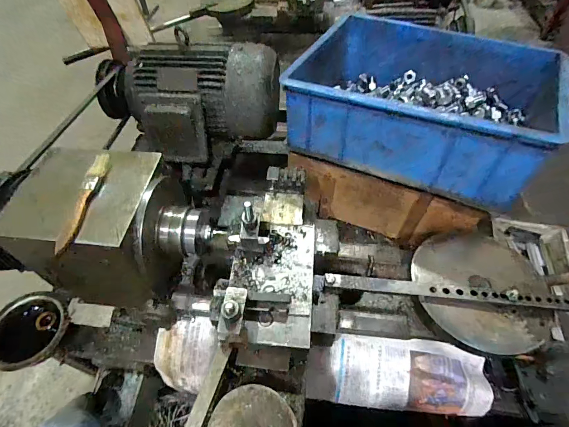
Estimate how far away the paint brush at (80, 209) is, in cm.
41.5
